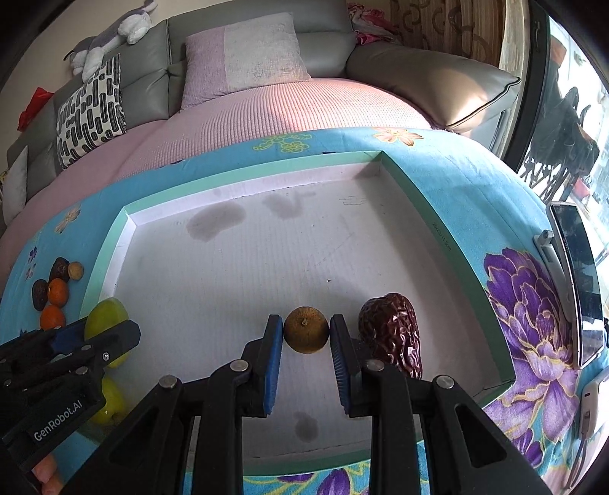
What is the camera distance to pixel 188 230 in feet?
0.68

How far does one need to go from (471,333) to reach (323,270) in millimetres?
116

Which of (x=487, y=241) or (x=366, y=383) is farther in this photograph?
(x=487, y=241)

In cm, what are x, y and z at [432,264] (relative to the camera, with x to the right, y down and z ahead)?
(10.0, 0.2, 16.0)

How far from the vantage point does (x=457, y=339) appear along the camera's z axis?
0.409 feet

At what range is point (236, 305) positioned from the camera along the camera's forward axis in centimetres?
15.5

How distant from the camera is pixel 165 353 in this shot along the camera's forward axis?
135mm

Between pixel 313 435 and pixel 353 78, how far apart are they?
3.013 feet

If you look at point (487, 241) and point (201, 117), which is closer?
point (487, 241)

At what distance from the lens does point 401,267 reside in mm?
162

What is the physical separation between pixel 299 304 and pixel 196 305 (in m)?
0.08

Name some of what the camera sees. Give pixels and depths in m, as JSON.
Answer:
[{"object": "longan", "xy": [305, 335], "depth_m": 0.116}, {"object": "date", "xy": [392, 333], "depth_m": 0.106}]

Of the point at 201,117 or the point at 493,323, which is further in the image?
the point at 201,117

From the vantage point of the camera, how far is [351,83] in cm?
49.7

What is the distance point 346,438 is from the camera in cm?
10.1

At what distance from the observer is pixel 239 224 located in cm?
20.3

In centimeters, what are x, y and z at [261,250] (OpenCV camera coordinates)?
(-3.3, -0.9, 18.2)

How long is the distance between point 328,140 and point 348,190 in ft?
0.39
